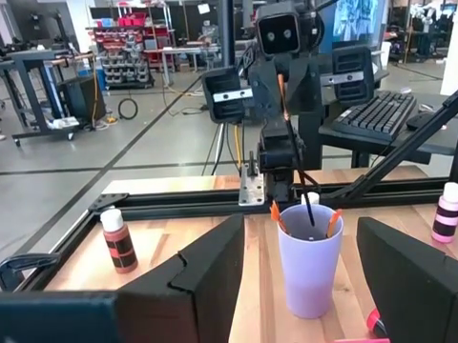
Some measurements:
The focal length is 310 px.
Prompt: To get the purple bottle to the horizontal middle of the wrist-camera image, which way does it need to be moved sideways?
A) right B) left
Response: B

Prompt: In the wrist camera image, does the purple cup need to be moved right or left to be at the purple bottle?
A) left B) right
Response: B

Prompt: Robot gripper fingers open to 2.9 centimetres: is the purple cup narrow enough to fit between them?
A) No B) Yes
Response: A

